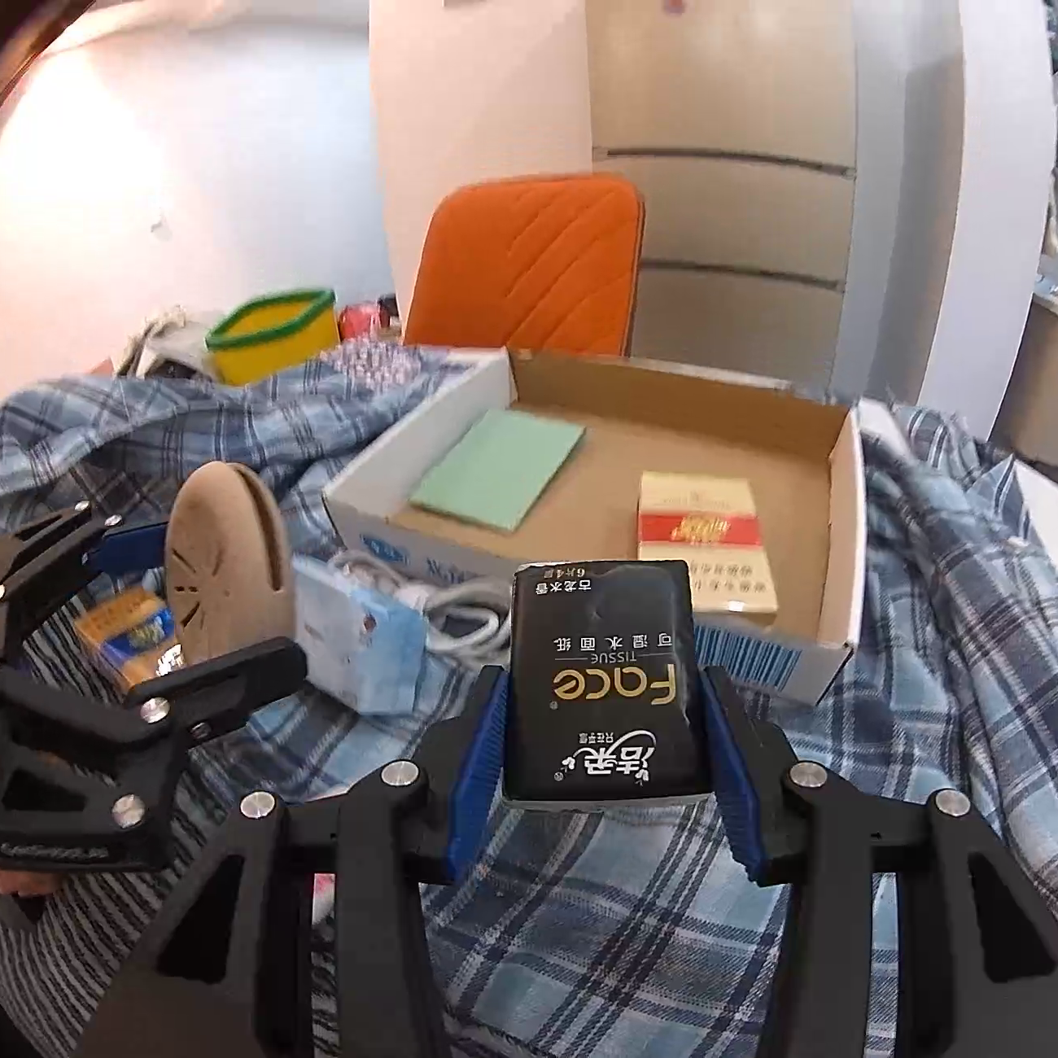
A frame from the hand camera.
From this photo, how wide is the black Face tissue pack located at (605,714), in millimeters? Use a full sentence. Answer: The span of the black Face tissue pack located at (605,714) from edge to edge is 44 millimeters.
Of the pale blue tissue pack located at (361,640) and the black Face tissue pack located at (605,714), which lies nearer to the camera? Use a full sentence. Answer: For the pale blue tissue pack located at (361,640) versus the black Face tissue pack located at (605,714), closer to the camera is the black Face tissue pack.
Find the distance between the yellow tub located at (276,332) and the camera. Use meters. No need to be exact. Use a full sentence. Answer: The yellow tub located at (276,332) has a depth from the camera of 0.35 meters.
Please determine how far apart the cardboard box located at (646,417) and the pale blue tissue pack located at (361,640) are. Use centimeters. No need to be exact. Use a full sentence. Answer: Measured in 3D, the distance from the cardboard box located at (646,417) to the pale blue tissue pack located at (361,640) is 23 centimeters.
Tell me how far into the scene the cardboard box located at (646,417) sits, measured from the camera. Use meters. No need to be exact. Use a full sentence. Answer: From the viewpoint of this photo, the cardboard box located at (646,417) is 0.33 meters away.
